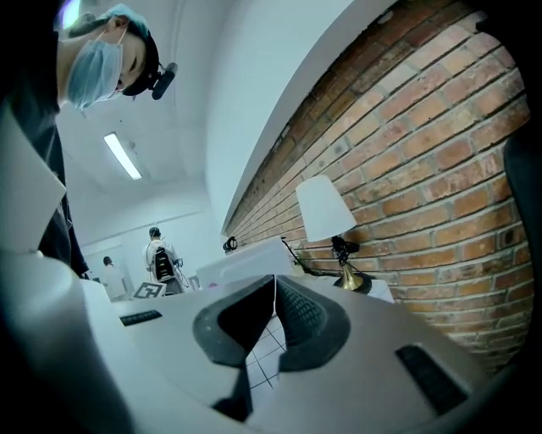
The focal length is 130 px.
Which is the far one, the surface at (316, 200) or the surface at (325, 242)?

The surface at (325, 242).

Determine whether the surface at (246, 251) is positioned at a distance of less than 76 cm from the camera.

Yes.

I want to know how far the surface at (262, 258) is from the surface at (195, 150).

278.9 cm.

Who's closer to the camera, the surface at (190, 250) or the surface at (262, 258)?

The surface at (262, 258).

